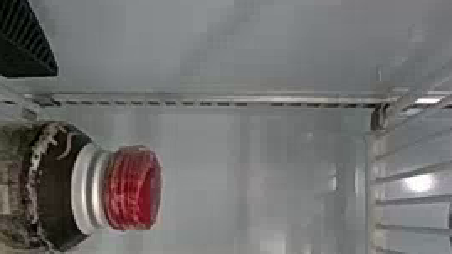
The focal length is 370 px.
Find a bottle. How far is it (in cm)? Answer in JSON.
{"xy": [4, 187], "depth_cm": 14.8}
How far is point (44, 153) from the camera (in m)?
0.152
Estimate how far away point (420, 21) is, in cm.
16.5
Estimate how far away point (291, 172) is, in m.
0.311
